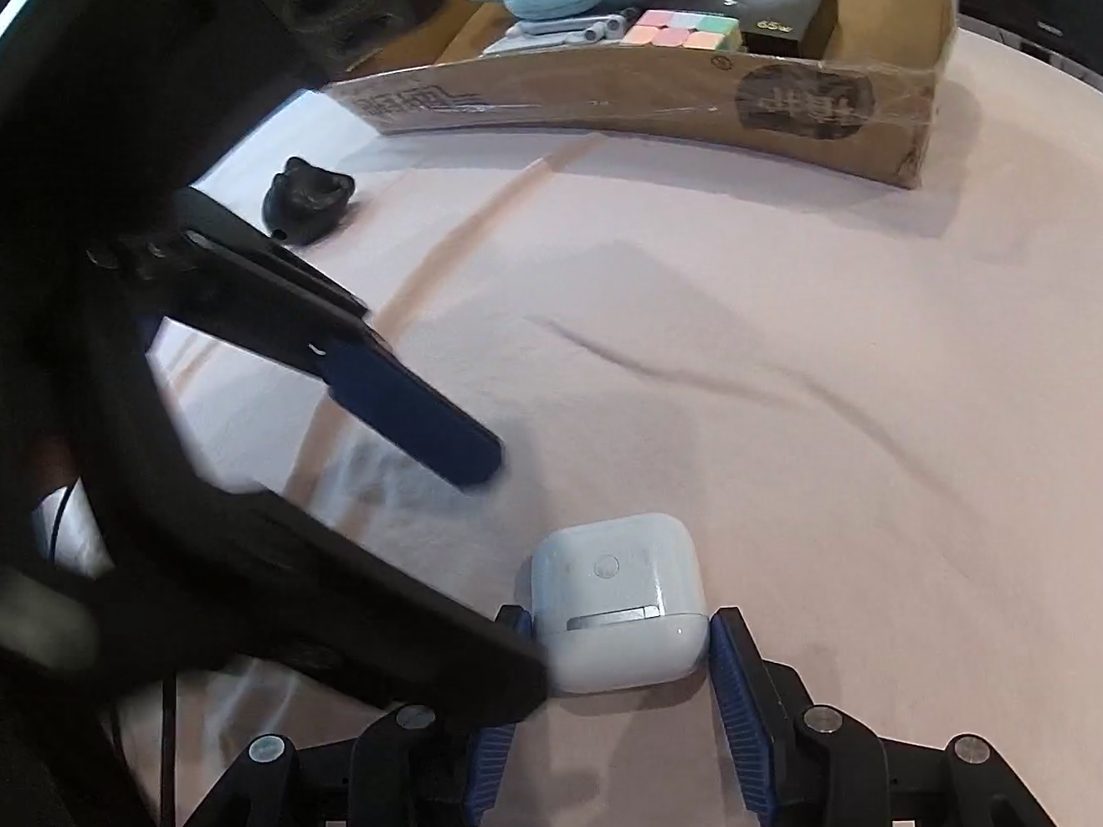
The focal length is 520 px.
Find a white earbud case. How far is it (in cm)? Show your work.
Position in the image: (620, 601)
Endpoints: (534, 618), (702, 590)
Apparent size = √((702 − 534)² + (618 − 590)²) = 170 px
True size ≈ 4.2 cm
Depth = focal length × true size ÷ apparent size = 520 × 4.2 ÷ 170 = 12.8 cm
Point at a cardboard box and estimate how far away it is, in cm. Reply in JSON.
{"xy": [857, 110], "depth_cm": 18.5}
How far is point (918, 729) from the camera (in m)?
0.11
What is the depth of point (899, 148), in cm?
19.5
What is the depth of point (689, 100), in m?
0.23
